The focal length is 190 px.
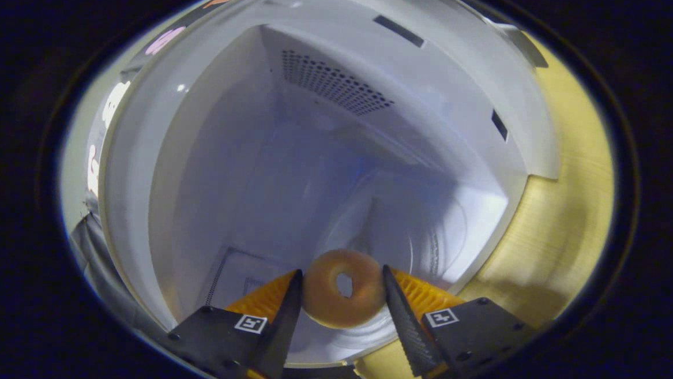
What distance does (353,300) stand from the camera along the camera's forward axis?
0.10 m

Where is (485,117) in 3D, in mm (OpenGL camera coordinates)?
(81, 46, -69)

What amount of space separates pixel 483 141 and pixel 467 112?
0.02m

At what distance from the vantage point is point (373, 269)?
4.93 inches

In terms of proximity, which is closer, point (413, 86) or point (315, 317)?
point (413, 86)

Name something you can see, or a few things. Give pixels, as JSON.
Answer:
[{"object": "donut", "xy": [342, 288]}, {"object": "open microwave", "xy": [326, 155]}]

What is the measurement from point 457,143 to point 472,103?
0.092 feet

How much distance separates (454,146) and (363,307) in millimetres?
127

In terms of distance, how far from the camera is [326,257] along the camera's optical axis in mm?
132

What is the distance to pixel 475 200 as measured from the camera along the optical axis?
11.5 centimetres

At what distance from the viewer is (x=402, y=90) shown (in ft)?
0.21

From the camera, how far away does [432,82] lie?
0.196 ft

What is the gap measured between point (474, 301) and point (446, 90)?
0.12 meters

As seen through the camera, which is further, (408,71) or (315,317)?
(315,317)

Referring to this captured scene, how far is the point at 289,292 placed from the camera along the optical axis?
0.326ft

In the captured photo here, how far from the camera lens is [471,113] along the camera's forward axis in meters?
0.07

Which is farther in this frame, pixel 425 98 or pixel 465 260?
pixel 465 260

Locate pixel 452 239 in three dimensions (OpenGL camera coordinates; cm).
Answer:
(9.3, -4.5, -12.2)
